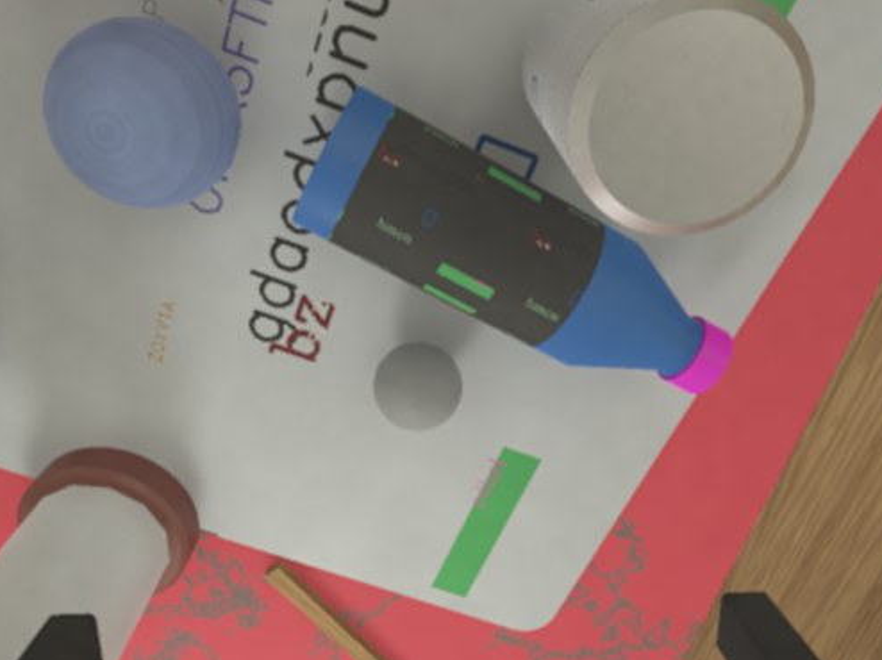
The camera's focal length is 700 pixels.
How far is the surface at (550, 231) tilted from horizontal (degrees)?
46
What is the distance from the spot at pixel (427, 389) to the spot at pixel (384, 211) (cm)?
8.6
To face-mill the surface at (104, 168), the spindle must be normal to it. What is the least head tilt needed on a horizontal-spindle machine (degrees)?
66
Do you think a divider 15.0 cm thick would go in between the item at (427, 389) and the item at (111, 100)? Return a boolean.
false
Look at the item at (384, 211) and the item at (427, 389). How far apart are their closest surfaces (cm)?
2.7
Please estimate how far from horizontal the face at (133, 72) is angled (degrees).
37
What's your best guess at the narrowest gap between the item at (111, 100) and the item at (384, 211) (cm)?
3.0
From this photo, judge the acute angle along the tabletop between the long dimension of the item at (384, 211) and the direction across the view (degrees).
29
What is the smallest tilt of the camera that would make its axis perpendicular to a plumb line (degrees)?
64
